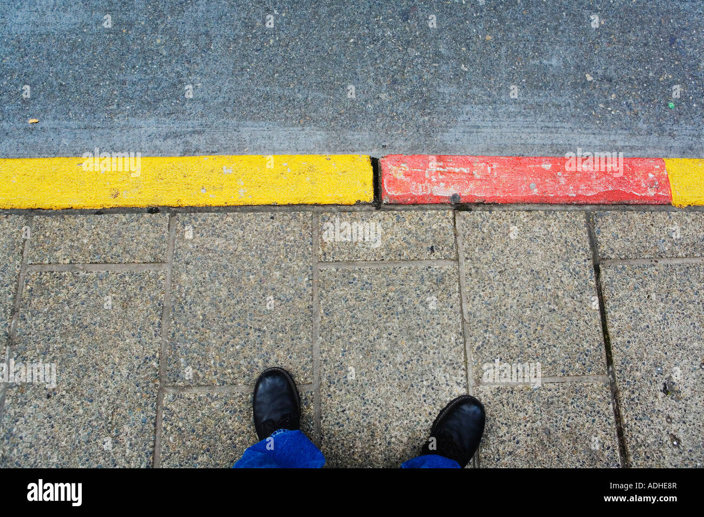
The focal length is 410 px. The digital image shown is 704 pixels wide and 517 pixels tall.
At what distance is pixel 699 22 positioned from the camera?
292 cm

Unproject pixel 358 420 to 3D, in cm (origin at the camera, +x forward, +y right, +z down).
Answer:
(225, 4, 89)

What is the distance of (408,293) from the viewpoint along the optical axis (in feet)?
7.82

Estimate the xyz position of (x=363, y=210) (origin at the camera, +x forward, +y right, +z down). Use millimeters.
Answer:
(2490, 68, -291)

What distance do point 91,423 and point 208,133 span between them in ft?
5.89

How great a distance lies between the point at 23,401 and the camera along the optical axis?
2.21 m

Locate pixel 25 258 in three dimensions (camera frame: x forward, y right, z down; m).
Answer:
(2.37, -1.90, 0.00)

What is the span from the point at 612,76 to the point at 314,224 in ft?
7.49

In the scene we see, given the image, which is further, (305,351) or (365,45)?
(365,45)

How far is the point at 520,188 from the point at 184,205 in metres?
2.07

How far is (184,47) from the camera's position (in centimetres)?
271

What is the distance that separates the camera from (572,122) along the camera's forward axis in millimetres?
2707

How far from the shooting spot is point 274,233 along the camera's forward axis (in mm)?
2430

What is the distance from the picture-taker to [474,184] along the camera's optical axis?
2545mm

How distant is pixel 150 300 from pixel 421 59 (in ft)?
7.55

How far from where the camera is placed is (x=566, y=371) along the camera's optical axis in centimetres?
234

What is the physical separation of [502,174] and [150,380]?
2.41 metres

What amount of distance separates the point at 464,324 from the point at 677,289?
4.39 ft

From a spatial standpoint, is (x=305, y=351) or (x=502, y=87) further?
(x=502, y=87)

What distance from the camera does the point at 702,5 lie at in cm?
296
